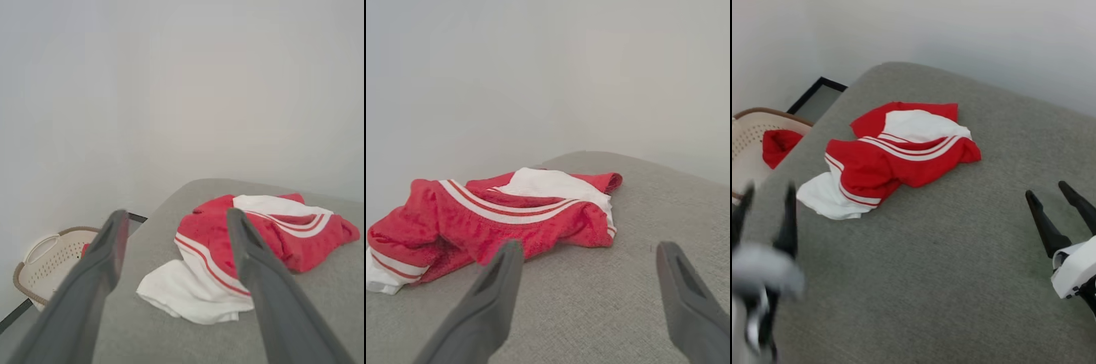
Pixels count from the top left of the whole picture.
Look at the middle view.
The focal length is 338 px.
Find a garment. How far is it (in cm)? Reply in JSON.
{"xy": [477, 219], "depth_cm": 30.6}
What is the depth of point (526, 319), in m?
0.255
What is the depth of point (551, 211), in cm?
31.8
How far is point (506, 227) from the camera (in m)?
0.309
